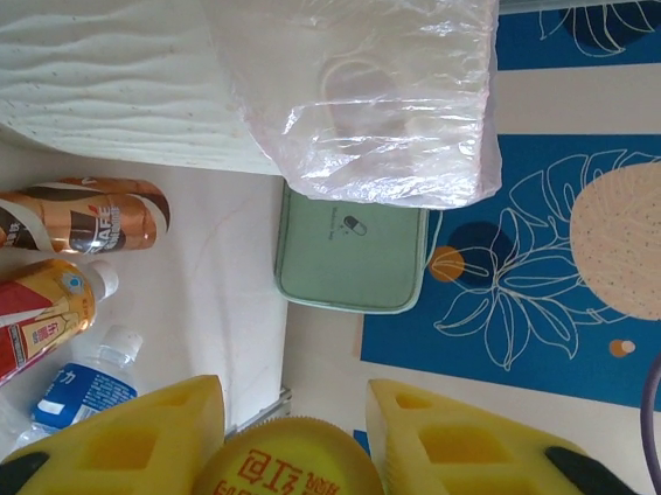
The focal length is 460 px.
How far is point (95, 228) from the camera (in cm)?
31.8
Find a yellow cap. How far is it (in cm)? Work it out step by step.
Position in the image: (291, 464)
Endpoints: (206, 464), (373, 464)
Apparent span = 373 - 206 = 167 px
True span ≈ 2.5 cm
Depth = focal length × true span / apparent span = 460 × 2.5 / 167 = 6.9 cm
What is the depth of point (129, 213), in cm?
34.2
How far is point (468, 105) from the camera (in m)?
0.15
